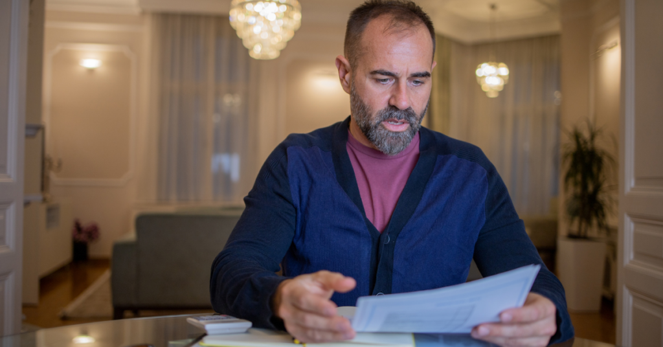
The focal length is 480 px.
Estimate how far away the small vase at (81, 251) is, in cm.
557.0
